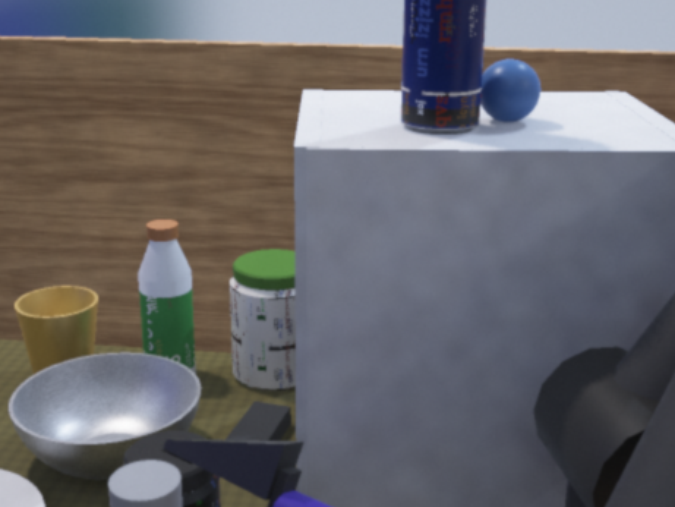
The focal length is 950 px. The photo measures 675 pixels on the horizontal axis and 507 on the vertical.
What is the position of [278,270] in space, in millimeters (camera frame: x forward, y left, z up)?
(928, 57, -16)

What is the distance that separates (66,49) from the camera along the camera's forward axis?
3.897 ft

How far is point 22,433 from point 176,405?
14.8 cm

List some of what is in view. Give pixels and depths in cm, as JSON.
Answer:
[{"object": "bowl", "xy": [101, 409], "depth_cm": 88.5}, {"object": "bottle", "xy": [166, 296], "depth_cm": 92.6}, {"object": "ball", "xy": [510, 91], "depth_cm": 63.5}]

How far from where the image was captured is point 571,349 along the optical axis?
2.077 feet

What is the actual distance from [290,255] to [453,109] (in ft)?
1.268

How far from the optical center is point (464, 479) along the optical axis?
667 millimetres

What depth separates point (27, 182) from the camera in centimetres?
125.6

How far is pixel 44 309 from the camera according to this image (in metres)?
0.983

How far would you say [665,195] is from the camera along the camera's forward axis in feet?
1.957

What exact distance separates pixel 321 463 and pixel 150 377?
284 millimetres

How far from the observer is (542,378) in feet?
2.101

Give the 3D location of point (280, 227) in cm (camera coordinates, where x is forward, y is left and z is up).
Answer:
(123.8, 7.4, 3.3)

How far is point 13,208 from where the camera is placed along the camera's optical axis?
127.1 cm
